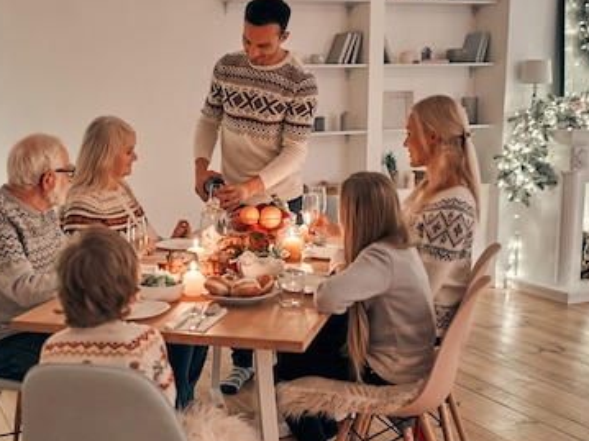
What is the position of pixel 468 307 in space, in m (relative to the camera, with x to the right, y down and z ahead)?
(0.48, 0.24, 2.22)

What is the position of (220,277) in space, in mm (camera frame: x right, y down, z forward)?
(-223, 173, 2336)

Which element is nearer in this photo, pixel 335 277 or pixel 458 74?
pixel 335 277

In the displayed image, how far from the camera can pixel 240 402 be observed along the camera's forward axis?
3.42m

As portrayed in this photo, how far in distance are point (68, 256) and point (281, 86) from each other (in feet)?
5.83

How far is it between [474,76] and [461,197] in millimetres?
3480

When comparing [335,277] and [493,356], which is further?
[493,356]

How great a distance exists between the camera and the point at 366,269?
217cm

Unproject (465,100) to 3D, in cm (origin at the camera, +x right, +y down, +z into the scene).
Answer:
(121, -85, 571)

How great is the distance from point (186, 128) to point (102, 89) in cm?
56

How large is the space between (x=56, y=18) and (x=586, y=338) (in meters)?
3.48

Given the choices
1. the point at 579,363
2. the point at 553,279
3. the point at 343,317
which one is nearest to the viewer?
the point at 343,317

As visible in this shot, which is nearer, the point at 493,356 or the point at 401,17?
the point at 493,356

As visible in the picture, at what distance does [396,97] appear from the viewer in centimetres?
544

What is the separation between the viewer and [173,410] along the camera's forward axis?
1504 mm

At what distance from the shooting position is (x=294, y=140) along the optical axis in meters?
3.22

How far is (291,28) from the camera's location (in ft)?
16.6

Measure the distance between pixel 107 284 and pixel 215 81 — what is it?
1932 mm

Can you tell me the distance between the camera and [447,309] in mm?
2530

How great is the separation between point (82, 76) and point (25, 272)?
2398 millimetres

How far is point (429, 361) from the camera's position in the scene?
2.35 metres

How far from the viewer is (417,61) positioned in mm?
5425

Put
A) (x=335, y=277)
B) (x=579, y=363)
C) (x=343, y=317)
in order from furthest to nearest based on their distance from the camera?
(x=579, y=363), (x=343, y=317), (x=335, y=277)
